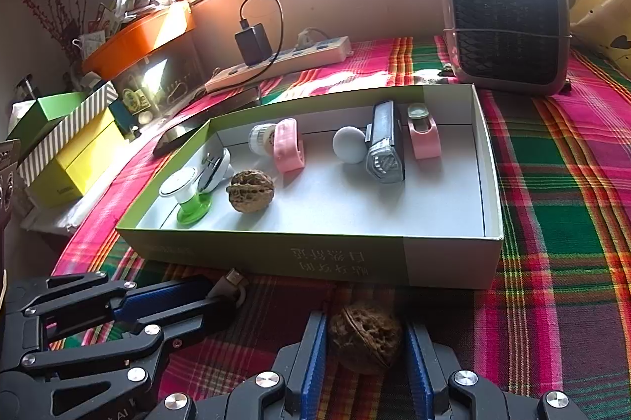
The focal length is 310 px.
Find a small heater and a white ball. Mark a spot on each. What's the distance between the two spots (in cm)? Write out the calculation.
Small heater: at (507, 13), depth ≈ 18.5 cm
White ball: at (349, 143), depth ≈ 19.8 cm
Gap across the image ≈ 18.5 cm
Depth gap = 19.8 − 18.5 = 1.3 cm
Straight-line distance = √(gap across the image² + depth gap²) = √(18.5² + 1.3²) = 18.5 cm
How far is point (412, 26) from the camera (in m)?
0.453
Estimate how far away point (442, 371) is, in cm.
8.4
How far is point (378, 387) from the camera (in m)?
0.116
